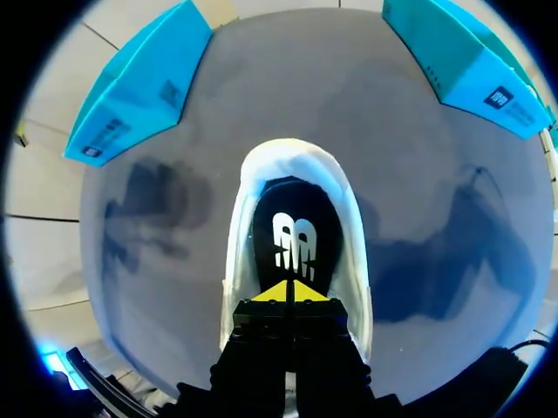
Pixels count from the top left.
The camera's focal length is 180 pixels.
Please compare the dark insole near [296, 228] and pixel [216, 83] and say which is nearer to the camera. the dark insole near [296, 228]
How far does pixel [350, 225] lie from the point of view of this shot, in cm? ~9.7 cm
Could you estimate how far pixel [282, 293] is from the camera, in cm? ~9.3 cm
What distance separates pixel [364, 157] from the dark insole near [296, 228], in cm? ~12.6 cm
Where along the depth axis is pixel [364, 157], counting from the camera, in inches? ~7.2 in
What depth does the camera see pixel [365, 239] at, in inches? ~7.0 in
